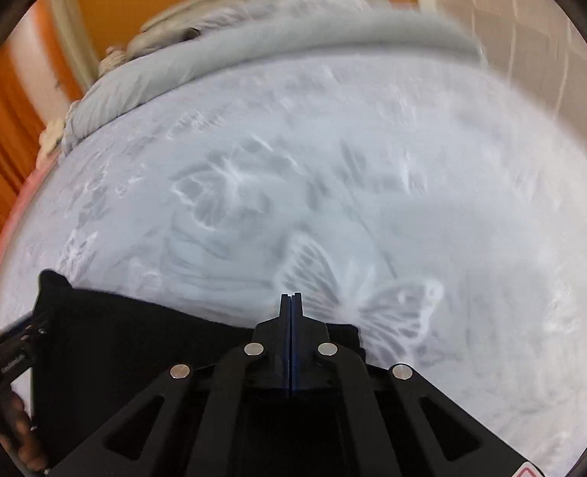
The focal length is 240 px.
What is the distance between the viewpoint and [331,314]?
0.14 m

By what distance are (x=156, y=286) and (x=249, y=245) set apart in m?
0.09

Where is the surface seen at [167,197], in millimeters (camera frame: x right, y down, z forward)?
(-145, -49, 246)

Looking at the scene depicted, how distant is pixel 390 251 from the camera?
158 mm

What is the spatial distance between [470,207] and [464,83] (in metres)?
0.39

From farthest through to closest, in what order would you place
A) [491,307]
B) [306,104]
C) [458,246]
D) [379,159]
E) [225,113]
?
[225,113]
[306,104]
[379,159]
[458,246]
[491,307]

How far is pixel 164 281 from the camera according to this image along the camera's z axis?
180 millimetres

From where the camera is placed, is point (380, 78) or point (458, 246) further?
point (380, 78)

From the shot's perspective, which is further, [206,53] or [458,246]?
[206,53]

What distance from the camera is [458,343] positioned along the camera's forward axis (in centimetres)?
11.2

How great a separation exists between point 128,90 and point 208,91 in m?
0.50

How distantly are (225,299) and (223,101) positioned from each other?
0.39m

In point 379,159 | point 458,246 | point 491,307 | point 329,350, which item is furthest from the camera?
point 379,159

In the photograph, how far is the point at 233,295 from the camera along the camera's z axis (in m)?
0.16

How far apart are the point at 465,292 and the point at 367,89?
13.04 inches

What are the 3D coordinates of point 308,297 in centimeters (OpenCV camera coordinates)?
(1.0, 3.9, 15.2)

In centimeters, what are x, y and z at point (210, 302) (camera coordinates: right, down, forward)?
(-6.0, 4.7, 16.2)

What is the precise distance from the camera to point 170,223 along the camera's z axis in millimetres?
218

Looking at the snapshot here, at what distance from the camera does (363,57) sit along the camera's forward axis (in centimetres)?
44.3

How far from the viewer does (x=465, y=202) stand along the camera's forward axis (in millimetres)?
166

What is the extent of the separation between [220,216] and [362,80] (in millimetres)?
347

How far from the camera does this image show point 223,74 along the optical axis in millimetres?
543

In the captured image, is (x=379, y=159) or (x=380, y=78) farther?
(x=380, y=78)
